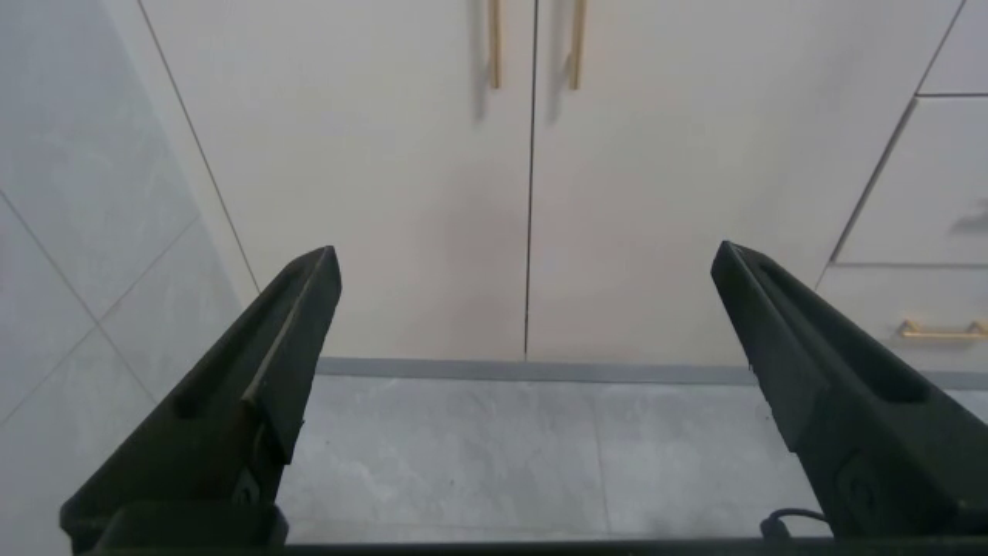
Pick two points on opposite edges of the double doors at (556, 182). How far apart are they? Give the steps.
Actual size ≈ 80.4 cm
Edge pixels: (216, 182), (866, 182)
Size in the image = 866 − 216 = 650 px
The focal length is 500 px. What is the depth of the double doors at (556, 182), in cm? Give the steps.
Depth = focal length × actual size ÷ size in the image = 500 × 80.4 ÷ 650 = 61.8 cm
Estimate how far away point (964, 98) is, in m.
0.54
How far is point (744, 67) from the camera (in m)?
0.52
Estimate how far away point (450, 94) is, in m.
0.54
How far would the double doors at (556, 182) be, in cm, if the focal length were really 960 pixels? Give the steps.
Depth = focal length × actual size ÷ size in the image = 960 × 80.4 ÷ 650 = 118.7 cm
